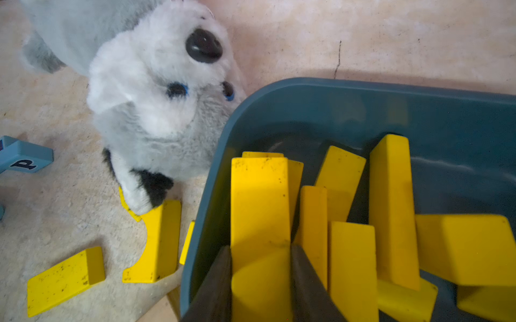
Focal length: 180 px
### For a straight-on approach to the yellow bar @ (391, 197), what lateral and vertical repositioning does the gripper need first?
right 82 mm, up 17 mm

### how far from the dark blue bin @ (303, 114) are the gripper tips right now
100 mm

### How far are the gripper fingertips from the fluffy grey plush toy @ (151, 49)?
126 mm

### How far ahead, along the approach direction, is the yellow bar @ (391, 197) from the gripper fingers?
29 mm

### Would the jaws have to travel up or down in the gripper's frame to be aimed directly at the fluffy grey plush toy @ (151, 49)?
up

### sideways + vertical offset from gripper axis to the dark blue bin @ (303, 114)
right 33 mm, up 54 mm

